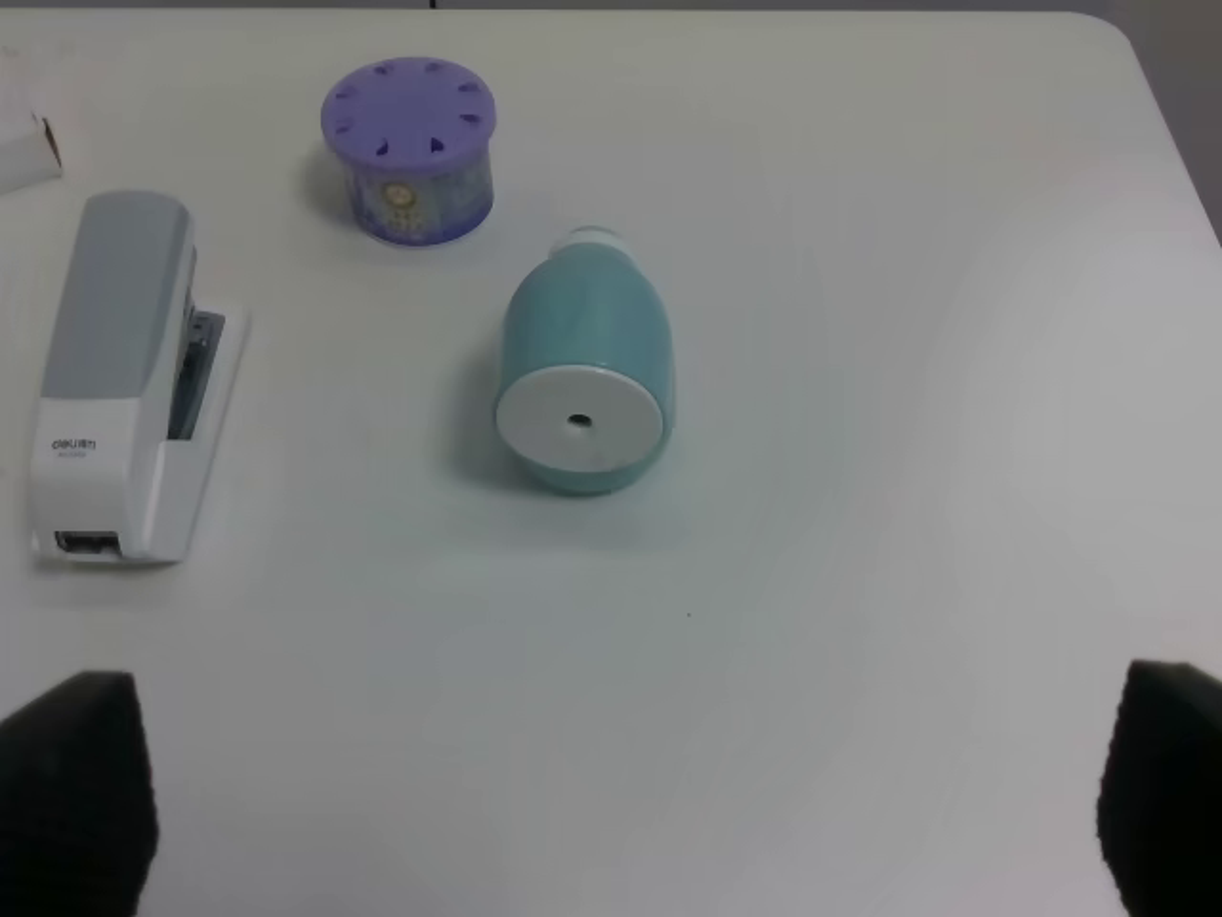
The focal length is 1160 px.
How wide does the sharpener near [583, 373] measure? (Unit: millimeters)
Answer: 63
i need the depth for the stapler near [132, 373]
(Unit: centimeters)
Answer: 39.1
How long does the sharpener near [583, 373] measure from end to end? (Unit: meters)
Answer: 0.101
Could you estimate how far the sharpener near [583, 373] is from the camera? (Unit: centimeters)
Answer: 38.9
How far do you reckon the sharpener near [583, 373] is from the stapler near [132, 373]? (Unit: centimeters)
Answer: 15.0
